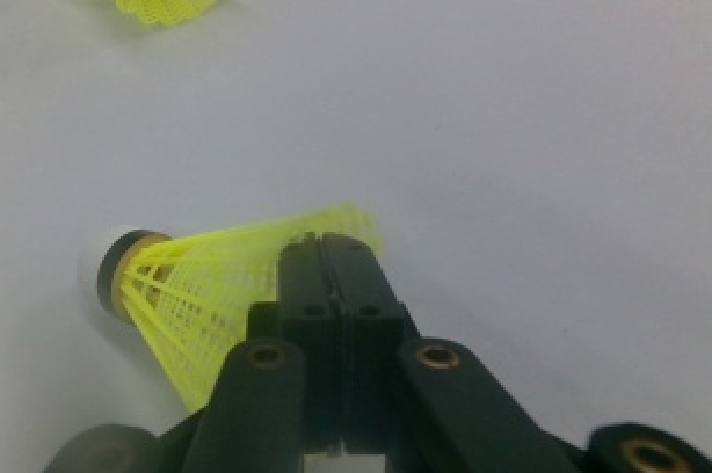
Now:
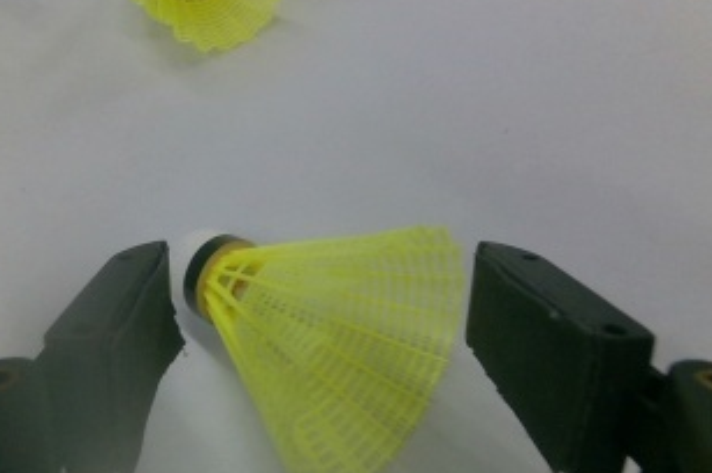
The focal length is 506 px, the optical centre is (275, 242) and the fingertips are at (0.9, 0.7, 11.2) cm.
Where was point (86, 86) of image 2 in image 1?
[19, 50]
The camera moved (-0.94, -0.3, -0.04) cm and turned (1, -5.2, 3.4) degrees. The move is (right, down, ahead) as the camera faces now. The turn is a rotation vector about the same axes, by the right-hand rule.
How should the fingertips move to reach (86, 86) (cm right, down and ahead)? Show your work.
Same point in image 1: (19, 50)
Lens distortion: small
Corrected for the turn = (19, 50) rotated by (-1, 5.2, -3.4) degrees = (66, 81)
Shift in x = 66 - 86 = -20 px
Pixels from centre = 66 - 275 = -209 px
Depth = (focal length * move right - pixels from centre * move ahead) / shift = (506 * (-0.94) - (-209) * (-0.04)) / (-20) = (-475.64 - 8.36) / (-20) = -484 / (-20) = 24.2 cm
Right of the camera = (x - centre x) * depth / focal length = (86 - 275) * 24.2 / 506 = -9.0 cm
Down from the camera = (y - centre y) * depth / focal length = (86 - 242) * 24.2 / 506 = -7.5 cm
From the fingertips = (right, down, depth) - fingertips = (-9.0, -7.5, 24.2) - (0.9, 0.7, 11.2) = (-9.9, -8.2, 13.0) cm
Would the fingertips close on that exact spot? no
